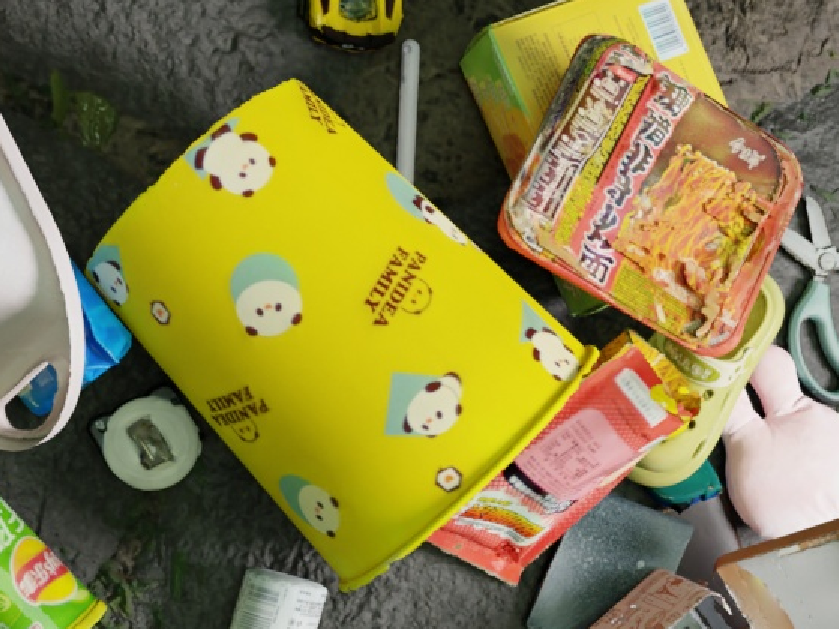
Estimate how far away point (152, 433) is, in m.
0.91
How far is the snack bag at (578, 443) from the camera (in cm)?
95.9
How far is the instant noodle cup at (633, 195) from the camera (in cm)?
92.7
